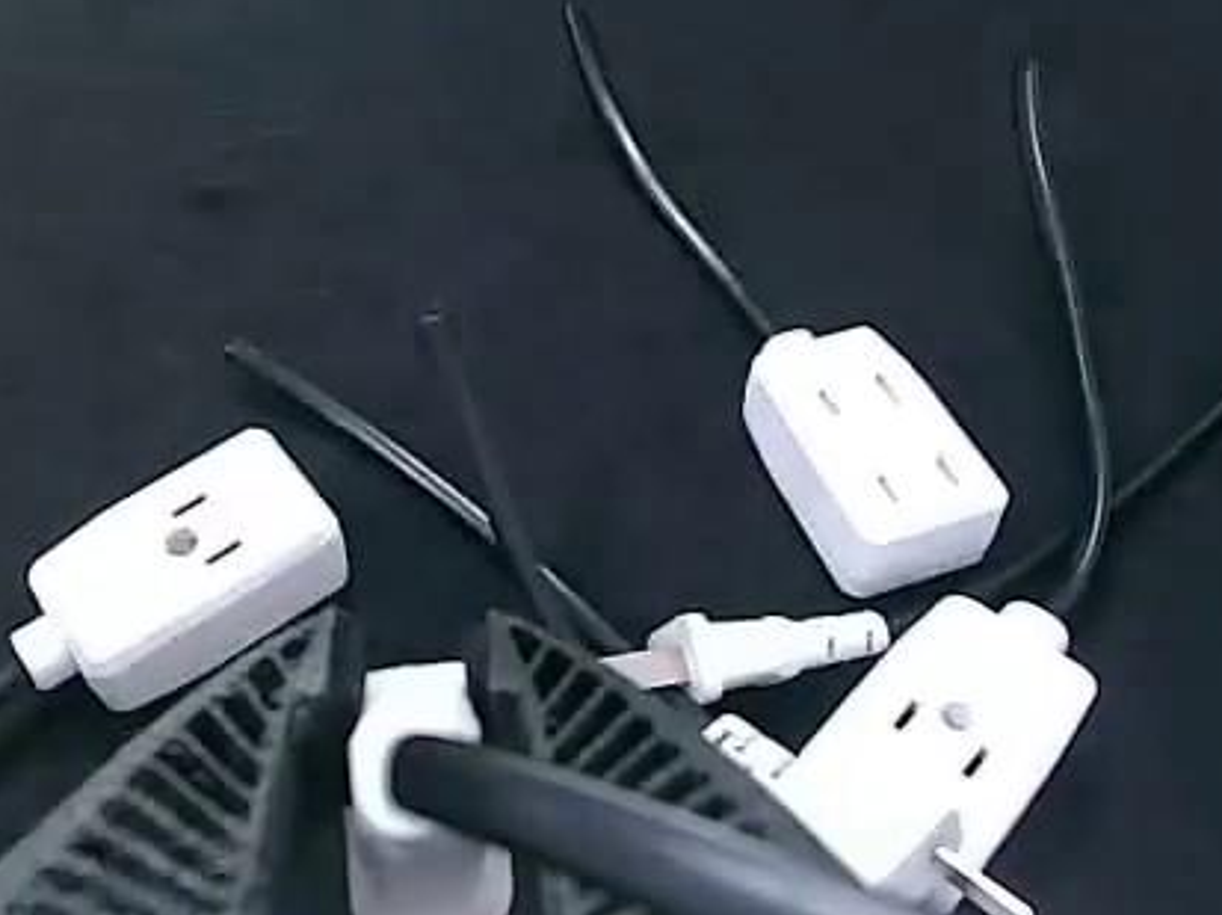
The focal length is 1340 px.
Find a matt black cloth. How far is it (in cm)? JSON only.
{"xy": [261, 96], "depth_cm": 32.1}
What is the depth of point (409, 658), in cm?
23.5
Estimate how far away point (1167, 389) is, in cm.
27.3
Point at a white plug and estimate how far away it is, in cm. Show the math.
Position in the image: (217, 552)
Edges: (26, 671), (315, 492)
Size in the image = sqrt((315 - 26)^2 + (671 - 492)^2) = 340 px
True size: about 5.5 cm
Depth = focal length * true size / size in the image = 1340 * 5.5 / 340 = 21.7 cm
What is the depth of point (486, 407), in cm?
26.8
